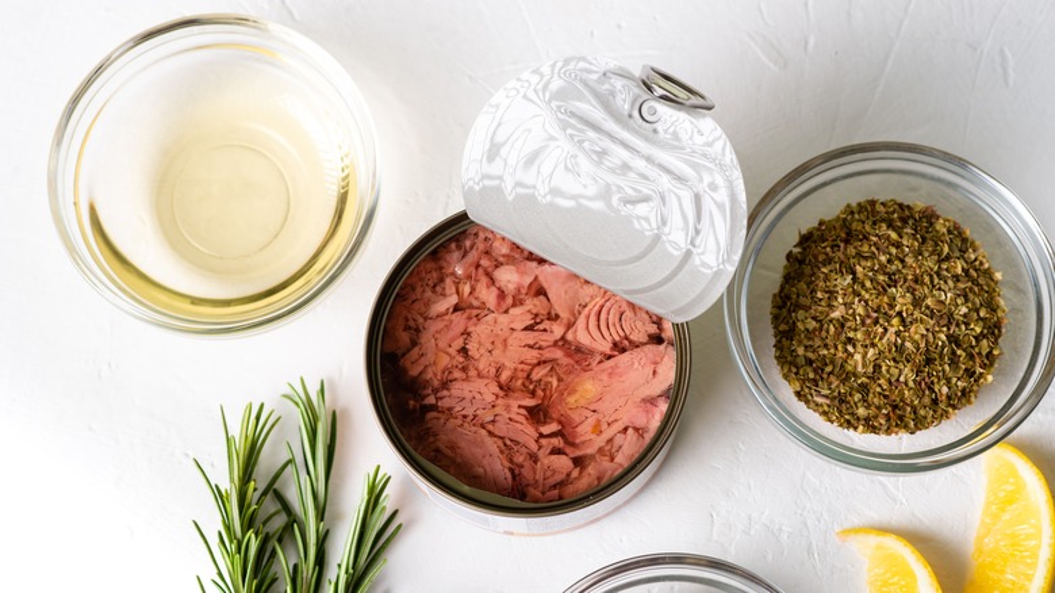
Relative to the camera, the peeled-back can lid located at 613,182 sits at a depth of 35.9 cm.
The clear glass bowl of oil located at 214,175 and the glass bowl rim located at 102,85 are 3.9 cm apart.
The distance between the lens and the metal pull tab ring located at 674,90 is 35.2 cm.
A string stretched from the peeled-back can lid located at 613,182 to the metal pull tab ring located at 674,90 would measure 2.7 cm.
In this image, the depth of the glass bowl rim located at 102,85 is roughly 39.6 cm.
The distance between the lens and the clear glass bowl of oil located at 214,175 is 39.8 cm.
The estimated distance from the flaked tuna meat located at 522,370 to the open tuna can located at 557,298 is 2.1 cm.
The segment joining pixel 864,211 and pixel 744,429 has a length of 6.7 cm.
